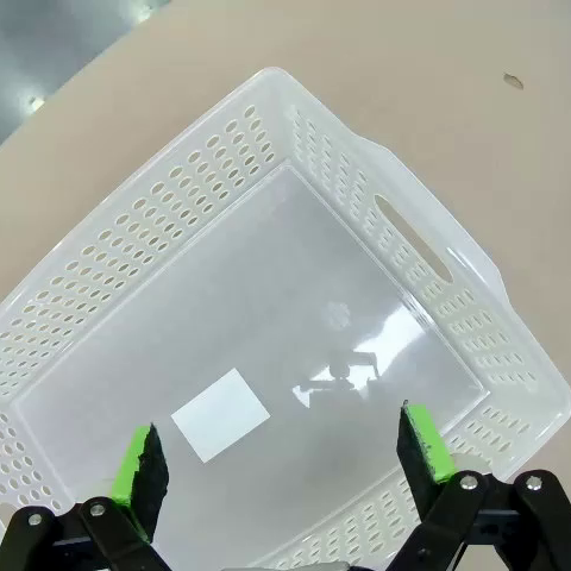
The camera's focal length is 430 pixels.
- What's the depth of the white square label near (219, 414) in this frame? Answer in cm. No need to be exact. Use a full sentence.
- From where the picture was taken, the white square label near (219, 414) is about 24 cm away.
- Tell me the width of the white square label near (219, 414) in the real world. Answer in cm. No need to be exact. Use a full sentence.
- To fit around the white square label near (219, 414), the fingers should spread 4 cm.
